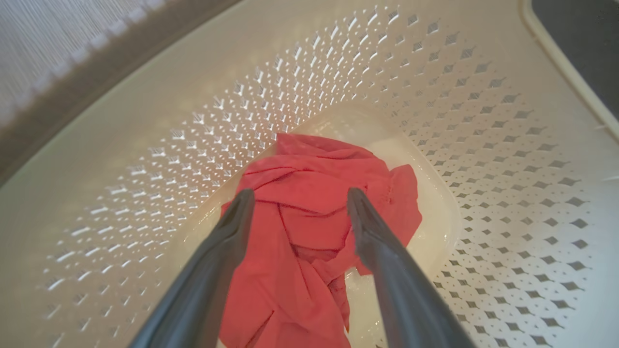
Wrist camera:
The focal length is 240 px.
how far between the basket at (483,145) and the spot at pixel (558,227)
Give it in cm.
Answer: 6.7 cm
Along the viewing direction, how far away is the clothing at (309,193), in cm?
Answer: 18.6 cm
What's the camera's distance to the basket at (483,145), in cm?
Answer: 16.0 cm
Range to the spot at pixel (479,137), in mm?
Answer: 159 mm
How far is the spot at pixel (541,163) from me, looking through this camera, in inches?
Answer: 5.3 in
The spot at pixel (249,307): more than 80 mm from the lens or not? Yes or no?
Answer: yes
